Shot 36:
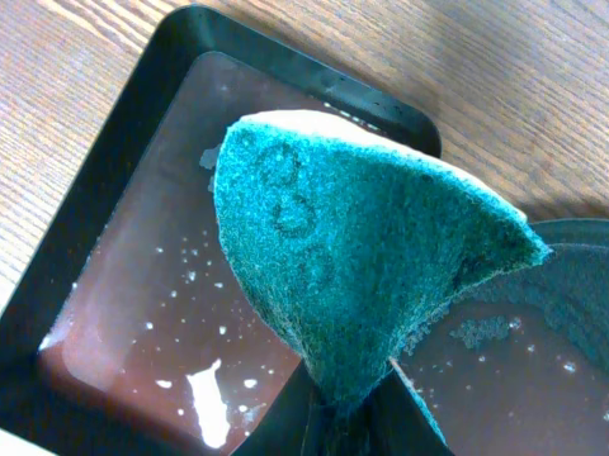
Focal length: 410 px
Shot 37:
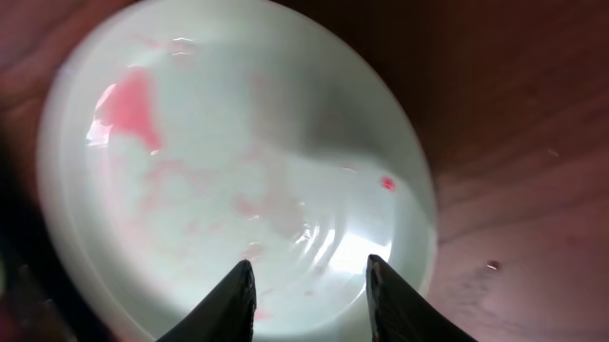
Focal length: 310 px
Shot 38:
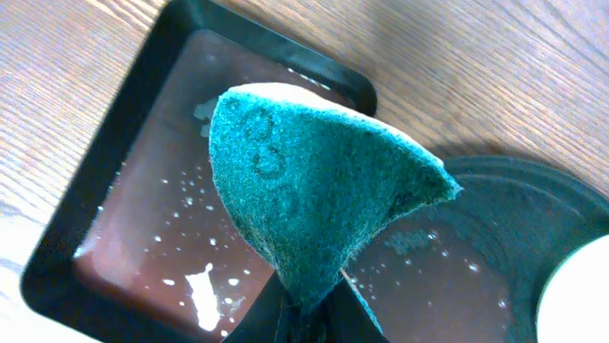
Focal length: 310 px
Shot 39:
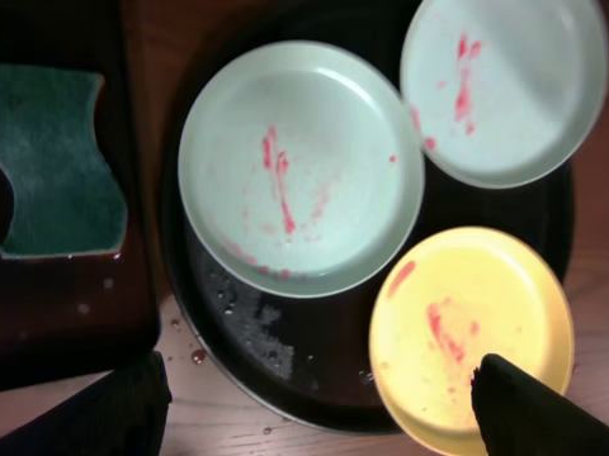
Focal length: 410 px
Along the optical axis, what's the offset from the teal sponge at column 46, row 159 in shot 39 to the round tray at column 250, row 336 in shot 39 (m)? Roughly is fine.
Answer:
Around 0.06 m
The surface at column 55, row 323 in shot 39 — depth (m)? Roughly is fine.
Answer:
Around 0.28 m
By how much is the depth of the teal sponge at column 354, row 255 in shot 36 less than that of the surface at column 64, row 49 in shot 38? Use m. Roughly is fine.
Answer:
0.21 m
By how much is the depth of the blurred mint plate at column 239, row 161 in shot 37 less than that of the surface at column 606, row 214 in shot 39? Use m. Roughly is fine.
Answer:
0.26 m
